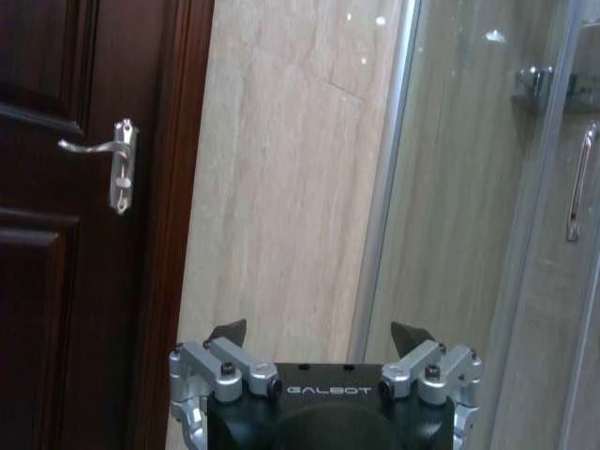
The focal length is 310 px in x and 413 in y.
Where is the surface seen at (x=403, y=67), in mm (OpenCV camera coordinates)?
(267, -324, 808)

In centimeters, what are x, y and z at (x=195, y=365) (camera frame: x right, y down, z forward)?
(-5.0, 4.7, 14.2)

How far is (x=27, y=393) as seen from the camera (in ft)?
1.917

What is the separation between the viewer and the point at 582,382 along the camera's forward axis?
48.7cm

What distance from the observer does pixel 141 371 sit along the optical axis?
0.582 meters

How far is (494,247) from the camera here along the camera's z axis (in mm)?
595

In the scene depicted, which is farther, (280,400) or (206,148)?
(206,148)

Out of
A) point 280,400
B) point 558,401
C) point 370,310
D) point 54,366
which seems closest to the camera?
point 280,400

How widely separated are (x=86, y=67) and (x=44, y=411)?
1.658 ft

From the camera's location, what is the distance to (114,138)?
59.7 cm

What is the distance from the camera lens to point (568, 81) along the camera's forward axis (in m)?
0.525

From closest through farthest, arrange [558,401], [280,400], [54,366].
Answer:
[280,400], [558,401], [54,366]

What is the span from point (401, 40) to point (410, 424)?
84.8 cm

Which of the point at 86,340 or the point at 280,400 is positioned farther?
the point at 86,340

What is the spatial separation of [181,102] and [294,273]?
1.220ft

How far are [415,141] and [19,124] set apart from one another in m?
0.819

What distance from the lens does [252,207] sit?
2.178ft

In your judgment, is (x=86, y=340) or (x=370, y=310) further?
(x=370, y=310)

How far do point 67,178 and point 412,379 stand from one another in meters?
0.672

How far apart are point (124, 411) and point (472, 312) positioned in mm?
742

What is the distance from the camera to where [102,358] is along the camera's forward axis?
0.631 metres

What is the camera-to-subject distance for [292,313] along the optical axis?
2.460ft

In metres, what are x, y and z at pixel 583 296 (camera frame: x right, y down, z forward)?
(0.457, 0.082, 0.494)
